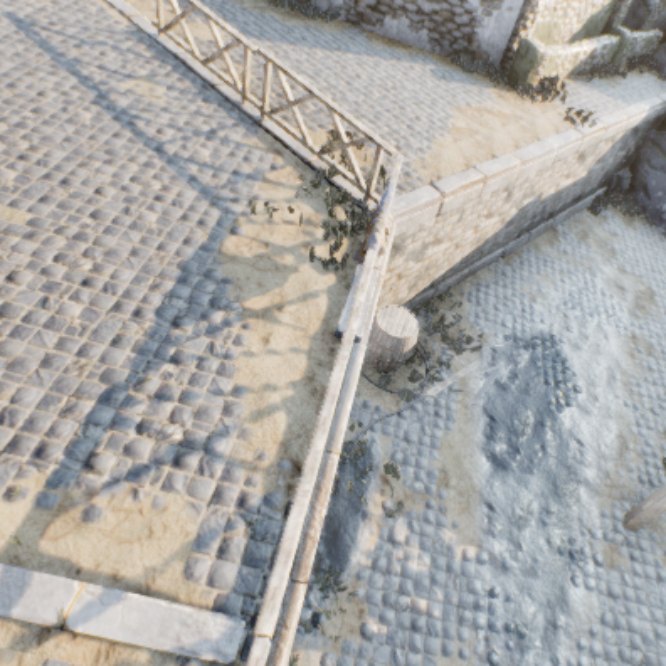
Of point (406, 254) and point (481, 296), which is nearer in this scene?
point (406, 254)

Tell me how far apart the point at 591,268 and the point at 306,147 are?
9864mm

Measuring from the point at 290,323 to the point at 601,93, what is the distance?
14481 millimetres

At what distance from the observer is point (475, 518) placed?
941 centimetres

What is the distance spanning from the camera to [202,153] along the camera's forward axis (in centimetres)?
960

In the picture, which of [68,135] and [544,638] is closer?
[544,638]

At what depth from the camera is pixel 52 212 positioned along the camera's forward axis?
7990 millimetres

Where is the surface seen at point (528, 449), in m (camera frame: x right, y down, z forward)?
(4.05, 2.40, 10.58)

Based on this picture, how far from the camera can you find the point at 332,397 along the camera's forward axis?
17.1ft

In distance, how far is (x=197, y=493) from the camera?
5631 mm

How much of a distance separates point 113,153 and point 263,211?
253cm

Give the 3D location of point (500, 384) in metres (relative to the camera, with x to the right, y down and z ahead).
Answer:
(3.79, 1.15, 11.63)

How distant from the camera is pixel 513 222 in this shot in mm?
13885

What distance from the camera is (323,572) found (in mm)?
8476

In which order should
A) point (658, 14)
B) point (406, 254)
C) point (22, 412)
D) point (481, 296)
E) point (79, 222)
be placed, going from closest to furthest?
point (22, 412), point (79, 222), point (406, 254), point (481, 296), point (658, 14)

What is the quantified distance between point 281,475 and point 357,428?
4555mm

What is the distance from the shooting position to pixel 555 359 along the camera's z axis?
12455 millimetres

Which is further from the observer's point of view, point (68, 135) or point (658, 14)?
point (658, 14)

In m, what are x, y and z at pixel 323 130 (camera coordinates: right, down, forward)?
(-0.12, -4.06, 10.93)

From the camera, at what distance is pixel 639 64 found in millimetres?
18550

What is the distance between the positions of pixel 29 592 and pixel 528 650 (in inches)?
276

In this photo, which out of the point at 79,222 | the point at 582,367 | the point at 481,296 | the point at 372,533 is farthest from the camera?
the point at 481,296

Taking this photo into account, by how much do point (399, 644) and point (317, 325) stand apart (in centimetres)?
491
